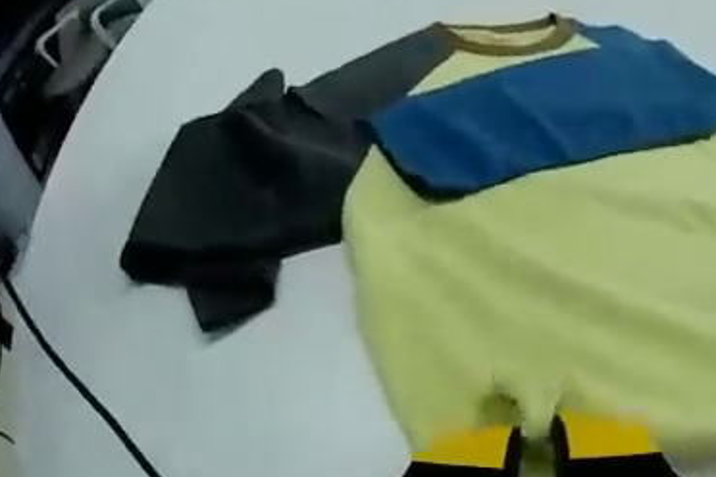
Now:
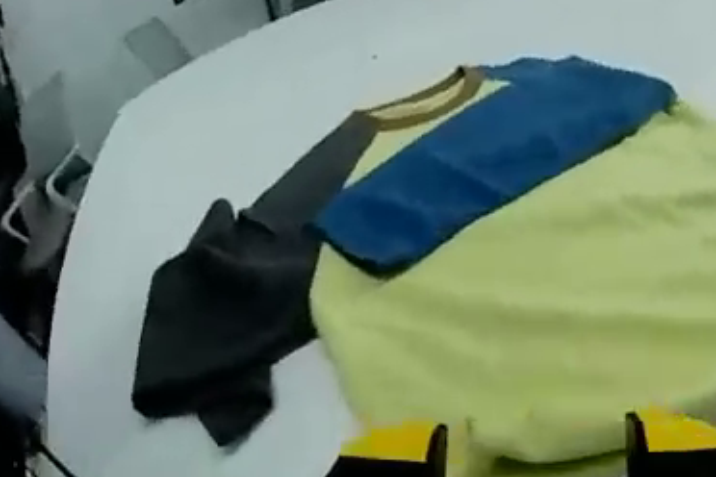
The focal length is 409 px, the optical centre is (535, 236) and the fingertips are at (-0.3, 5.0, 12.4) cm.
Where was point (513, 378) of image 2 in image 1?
[536, 345]
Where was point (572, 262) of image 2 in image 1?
[621, 245]
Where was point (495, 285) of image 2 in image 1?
[541, 245]
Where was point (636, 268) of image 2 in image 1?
[680, 273]
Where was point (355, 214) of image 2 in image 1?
[415, 126]
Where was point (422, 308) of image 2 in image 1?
[461, 244]
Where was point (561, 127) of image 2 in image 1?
[640, 108]
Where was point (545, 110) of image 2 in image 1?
[629, 85]
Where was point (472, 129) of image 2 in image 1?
[553, 80]
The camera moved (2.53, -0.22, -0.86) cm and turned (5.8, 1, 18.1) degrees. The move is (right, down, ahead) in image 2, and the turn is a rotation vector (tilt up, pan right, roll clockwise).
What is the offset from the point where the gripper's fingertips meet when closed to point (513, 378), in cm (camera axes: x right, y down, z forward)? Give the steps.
In image 1: (536, 345)
Lens distortion: small
Without the rotation = (536, 345) rotated by (-5.8, -1, -18.1) degrees = (570, 385)
Parallax in x = 570 − 513 = 57 px
Pixels from centre = 570 − 535 = 35 px
Depth = (focal length × move right − pixels from centre × move ahead) ÷ parallax = (409 × 2.53 − 35 × (-0.86)) ÷ 57 = (1034.77 − (-30.1)) ÷ 57 = 1064.87 ÷ 57 = 18.7 cm
Right of the camera ≈ -1.0 cm
Down from the camera ≈ 6.7 cm
Offset = (right, down, depth) − fingertips = (-1.0, 6.7, 18.7) − (-0.3, 5.0, 12.4) = (-0.7, 1.7, 6.3) cm
If I closed now, would that point be between the fingertips? no
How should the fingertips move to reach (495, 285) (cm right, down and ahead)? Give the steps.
In image 1: (541, 245)
Lens distortion: small
Without the rotation = (541, 245) rotated by (-5.8, -1, -18.1) degrees = (543, 285)
Parallax in x = 543 − 495 = 48 px
Pixels from centre = 543 − 535 = 8 px
Depth = (focal length × move right − pixels from centre × move ahead) ÷ parallax = (409 × 2.53 − 8 × (-0.86)) ÷ 48 = (1034.77 − (-6.88)) ÷ 48 = 1041.65 ÷ 48 = 21.7 cm
Right of the camera = (x − centre x) × depth ÷ focal length = (495 − 535) × 21.7 ÷ 409 = -2.1 cm
Down from the camera = (y − centre y) × depth ÷ focal length = (285 − 236) × 21.7 ÷ 409 = 2.6 cm
Offset = (right, down, depth) − fingertips = (-2.1, 2.6, 21.7) − (-0.3, 5.0, 12.4) = (-1.8, -2.4, 9.3) cm
If I closed now, would that point be between the fingertips? no
